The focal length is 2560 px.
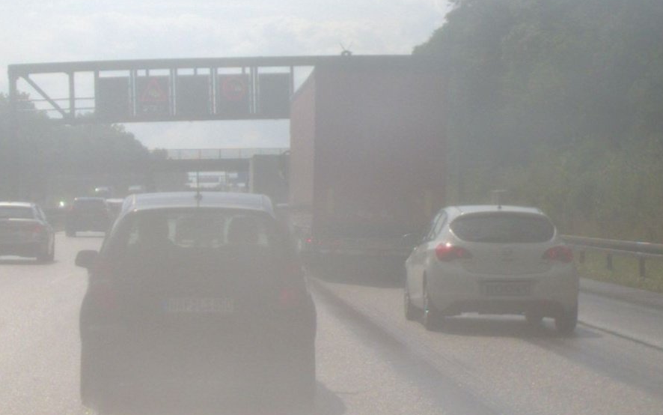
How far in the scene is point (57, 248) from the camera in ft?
199

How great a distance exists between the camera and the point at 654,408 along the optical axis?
18862mm

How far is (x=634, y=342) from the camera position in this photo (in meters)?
27.6

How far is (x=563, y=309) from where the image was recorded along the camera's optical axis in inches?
1146

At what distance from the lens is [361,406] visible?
18728 mm

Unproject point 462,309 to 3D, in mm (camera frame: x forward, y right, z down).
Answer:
(29214, 1495, 1146)

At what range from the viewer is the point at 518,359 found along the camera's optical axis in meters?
24.7

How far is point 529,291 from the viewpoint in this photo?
1150 inches

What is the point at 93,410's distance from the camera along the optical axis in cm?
1793

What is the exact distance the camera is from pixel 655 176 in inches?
2855
